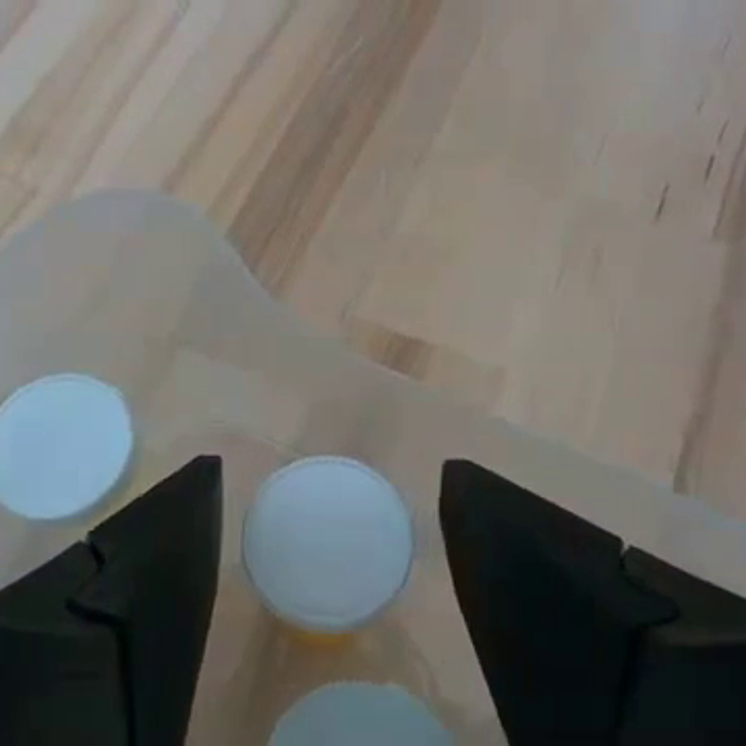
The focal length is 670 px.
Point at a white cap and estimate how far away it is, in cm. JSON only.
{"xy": [328, 531], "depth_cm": 9.2}
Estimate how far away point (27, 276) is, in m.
0.19
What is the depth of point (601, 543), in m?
0.07
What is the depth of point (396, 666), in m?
0.15
